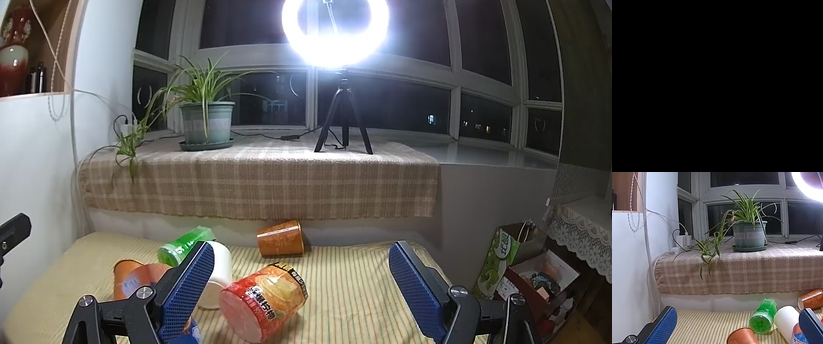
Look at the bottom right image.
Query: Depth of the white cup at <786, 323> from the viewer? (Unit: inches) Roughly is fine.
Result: Maybe 12 inches.
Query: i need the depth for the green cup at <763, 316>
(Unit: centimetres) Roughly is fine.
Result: I'd estimate 35 centimetres.
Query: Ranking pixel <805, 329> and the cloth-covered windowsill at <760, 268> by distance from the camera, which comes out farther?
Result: That would be the cloth-covered windowsill at <760, 268>.
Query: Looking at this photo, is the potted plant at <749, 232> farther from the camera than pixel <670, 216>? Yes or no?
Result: no
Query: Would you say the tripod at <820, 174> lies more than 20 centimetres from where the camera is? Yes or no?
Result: yes
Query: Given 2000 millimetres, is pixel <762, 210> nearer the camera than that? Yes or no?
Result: yes
